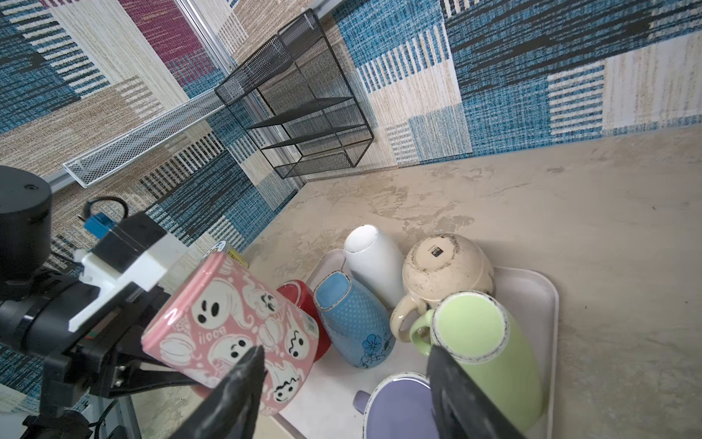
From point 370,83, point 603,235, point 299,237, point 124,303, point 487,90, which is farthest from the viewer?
point 299,237

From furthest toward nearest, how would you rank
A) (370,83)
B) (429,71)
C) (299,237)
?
(299,237)
(370,83)
(429,71)

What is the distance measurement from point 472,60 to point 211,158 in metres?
0.75

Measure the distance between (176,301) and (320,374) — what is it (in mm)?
248

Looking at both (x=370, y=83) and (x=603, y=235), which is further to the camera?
(x=370, y=83)

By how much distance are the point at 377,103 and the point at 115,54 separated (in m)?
0.67

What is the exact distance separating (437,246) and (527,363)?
0.13 meters

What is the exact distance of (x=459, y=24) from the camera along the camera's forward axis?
457 mm

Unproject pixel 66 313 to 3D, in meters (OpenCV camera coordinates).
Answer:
(-0.233, 0.072, 0.201)

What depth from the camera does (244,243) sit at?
0.87 metres

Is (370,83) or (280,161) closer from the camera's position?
(370,83)

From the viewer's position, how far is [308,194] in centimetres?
87.1

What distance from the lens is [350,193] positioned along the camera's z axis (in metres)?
0.72

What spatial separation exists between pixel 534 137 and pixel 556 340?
15.77 inches

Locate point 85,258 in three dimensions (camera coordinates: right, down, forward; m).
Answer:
(-0.208, 0.028, 0.193)

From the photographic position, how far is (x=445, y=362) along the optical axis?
3.28 inches

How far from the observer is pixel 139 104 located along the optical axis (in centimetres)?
65.4

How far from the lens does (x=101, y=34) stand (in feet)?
1.96

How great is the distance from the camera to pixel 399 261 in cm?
35.9

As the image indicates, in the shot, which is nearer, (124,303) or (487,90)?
(124,303)

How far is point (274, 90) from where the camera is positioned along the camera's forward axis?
30.59 inches

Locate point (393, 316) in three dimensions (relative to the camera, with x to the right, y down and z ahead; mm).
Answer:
(49, 105, 294)

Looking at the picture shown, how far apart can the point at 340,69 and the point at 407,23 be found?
0.17 m
